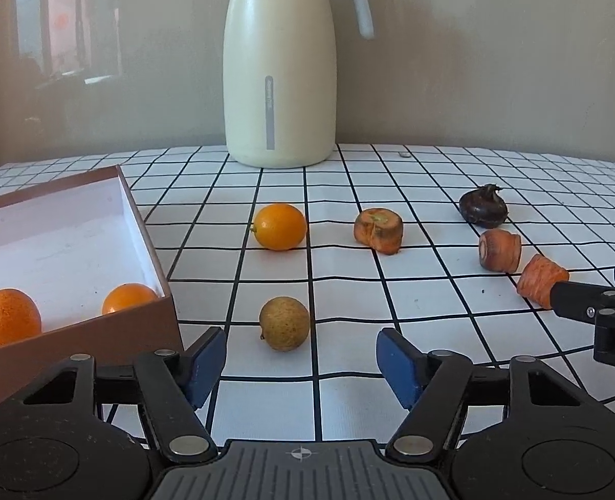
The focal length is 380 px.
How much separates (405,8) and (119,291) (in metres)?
0.508

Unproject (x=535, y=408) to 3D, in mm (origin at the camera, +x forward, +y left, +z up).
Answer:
(66, -49, -34)

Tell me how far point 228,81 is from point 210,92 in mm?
125

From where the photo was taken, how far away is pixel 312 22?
1.176 ft

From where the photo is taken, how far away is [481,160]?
18.84 inches

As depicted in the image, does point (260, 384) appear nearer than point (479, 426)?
No

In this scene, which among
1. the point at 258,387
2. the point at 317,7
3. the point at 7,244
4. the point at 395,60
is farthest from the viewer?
the point at 395,60

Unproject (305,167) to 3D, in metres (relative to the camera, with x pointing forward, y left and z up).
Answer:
(0.435, 0.003, 0.095)

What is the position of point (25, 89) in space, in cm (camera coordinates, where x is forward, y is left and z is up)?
(47.2, 47.4, 26.8)

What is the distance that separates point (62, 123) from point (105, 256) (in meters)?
0.406

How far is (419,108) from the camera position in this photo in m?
0.523

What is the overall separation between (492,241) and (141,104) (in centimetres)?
50.8

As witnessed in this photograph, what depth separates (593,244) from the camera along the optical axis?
0.287m

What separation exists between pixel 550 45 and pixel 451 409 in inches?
25.43

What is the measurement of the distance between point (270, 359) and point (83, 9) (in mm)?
581

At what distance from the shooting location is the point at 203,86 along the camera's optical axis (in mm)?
501

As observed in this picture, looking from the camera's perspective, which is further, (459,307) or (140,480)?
(459,307)

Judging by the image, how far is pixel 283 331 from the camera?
18.2 centimetres

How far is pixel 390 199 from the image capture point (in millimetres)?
359

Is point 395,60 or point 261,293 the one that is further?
point 395,60

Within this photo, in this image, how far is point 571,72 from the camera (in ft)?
1.581

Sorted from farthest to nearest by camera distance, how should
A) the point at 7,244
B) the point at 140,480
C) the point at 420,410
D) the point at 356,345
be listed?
the point at 7,244 > the point at 356,345 > the point at 420,410 > the point at 140,480

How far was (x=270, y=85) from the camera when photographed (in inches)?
14.75
